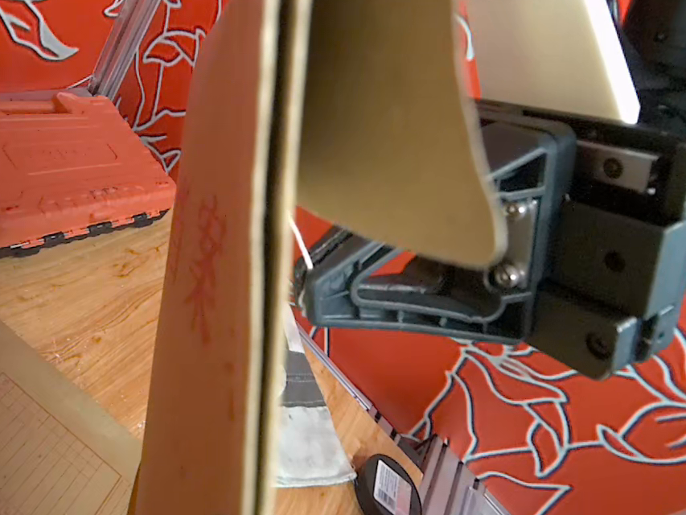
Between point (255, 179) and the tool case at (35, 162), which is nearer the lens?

point (255, 179)

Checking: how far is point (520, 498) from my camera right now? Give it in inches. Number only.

31.9

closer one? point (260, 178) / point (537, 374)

point (260, 178)

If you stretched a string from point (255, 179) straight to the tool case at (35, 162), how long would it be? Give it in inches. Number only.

22.7

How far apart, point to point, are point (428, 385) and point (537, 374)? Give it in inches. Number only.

5.5

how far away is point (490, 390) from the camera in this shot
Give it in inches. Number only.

30.7

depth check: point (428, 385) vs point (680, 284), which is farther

point (428, 385)

